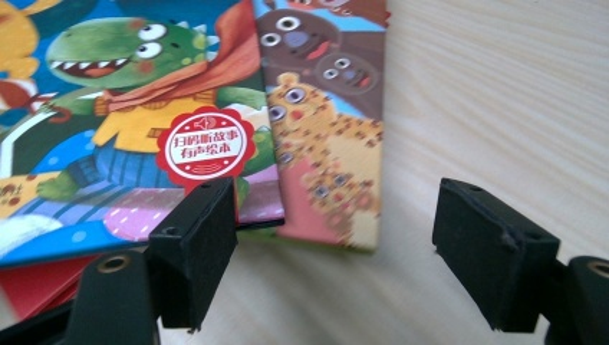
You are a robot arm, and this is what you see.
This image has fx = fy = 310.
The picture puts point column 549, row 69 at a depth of 19 cm.
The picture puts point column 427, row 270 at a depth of 13 cm.
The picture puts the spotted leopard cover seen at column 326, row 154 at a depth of 13 cm.
